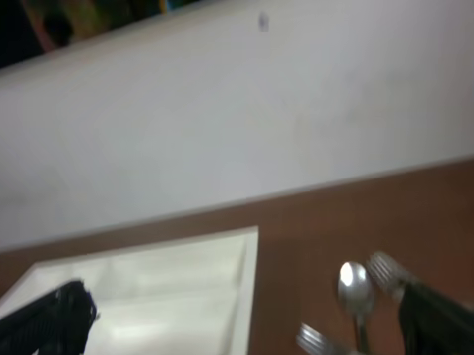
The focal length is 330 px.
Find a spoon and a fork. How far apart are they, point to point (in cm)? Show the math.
Spoon: pixel (356, 293), depth ≈ 41.8 cm
Fork: pixel (309, 335), depth ≈ 38.9 cm
Gap across the image ≈ 7.8 cm
Depth gap = 41.8 - 38.9 = 2.9 cm
Total distance = √(gap across the image² + depth gap²) = √(7.8² + 2.9²) = 8.3 cm
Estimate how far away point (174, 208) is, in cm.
71.9
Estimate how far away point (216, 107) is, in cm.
61.2
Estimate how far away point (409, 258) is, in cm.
44.9
